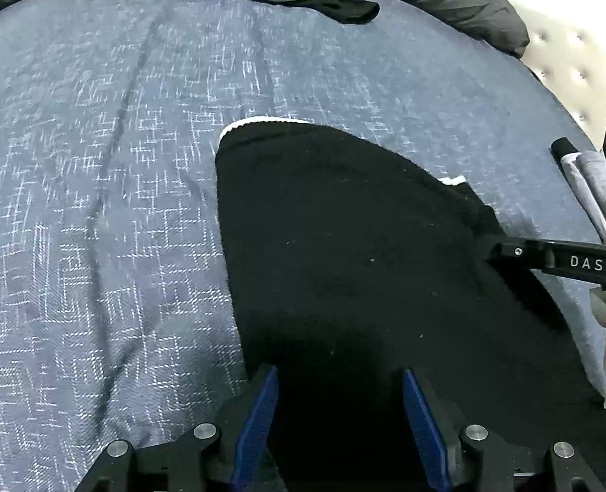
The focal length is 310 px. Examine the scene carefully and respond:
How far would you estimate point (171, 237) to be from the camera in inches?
5.57

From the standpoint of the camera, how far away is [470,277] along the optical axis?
166 mm

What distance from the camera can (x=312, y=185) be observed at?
15.0 cm

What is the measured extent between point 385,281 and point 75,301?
5.76 inches

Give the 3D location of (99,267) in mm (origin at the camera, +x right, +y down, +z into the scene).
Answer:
(-96, 6, 123)

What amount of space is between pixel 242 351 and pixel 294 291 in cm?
3.3

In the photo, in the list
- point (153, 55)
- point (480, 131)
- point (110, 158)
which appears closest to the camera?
point (110, 158)

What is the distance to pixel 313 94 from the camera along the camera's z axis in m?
0.234

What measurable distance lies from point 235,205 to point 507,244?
177mm

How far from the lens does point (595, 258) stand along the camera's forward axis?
105mm

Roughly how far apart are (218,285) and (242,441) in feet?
0.266

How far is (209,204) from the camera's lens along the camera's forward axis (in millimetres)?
156

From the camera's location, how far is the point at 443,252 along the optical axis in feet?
0.542

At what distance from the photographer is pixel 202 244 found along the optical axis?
145 mm

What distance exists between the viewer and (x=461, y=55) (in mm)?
505

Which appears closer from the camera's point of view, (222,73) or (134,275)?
(134,275)

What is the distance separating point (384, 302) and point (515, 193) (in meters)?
0.248

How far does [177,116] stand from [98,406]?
0.169 m

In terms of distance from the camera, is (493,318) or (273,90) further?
(273,90)

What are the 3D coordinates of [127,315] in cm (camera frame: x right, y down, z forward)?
(-7.8, 2.7, 11.9)

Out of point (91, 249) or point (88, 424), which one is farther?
point (91, 249)

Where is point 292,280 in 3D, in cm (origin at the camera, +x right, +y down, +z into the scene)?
(-0.5, 1.4, 12.9)

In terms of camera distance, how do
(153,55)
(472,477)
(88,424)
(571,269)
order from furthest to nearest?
(153,55) > (571,269) > (88,424) > (472,477)
